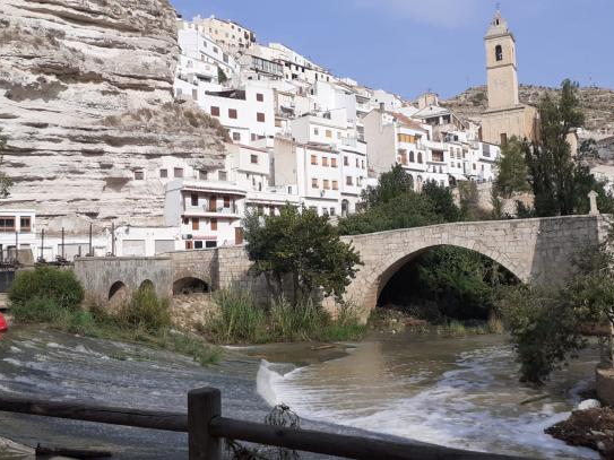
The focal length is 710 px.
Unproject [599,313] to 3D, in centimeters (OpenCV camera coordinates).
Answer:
(511, 146, 1245)

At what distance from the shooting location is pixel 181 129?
150 feet

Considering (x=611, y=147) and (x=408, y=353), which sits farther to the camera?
(x=611, y=147)

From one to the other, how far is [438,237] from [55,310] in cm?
1411

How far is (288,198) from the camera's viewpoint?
150 ft

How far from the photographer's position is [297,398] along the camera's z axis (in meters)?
14.2

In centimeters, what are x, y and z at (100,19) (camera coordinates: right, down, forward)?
(-1353, -1376, 4612)

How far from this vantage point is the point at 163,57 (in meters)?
48.1

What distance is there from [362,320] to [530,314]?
15040mm

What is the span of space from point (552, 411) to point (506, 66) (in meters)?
59.1

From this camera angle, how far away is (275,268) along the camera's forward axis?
1042 inches

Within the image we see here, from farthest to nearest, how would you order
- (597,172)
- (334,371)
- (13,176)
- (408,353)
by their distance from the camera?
(597,172) → (13,176) → (408,353) → (334,371)

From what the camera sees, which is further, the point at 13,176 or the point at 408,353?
the point at 13,176

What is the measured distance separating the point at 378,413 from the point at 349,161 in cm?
3958

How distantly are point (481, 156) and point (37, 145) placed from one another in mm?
40922

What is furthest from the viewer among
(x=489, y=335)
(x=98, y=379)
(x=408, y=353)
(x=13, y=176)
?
(x=13, y=176)

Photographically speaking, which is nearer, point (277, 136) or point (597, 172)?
point (277, 136)

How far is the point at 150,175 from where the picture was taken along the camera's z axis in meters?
43.9

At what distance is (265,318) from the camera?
25.8 meters

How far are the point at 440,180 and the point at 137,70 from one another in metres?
26.4

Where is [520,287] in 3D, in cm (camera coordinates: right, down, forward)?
(479, 129, 1597)

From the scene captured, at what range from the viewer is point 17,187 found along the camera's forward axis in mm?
40103

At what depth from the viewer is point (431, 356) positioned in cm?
2052
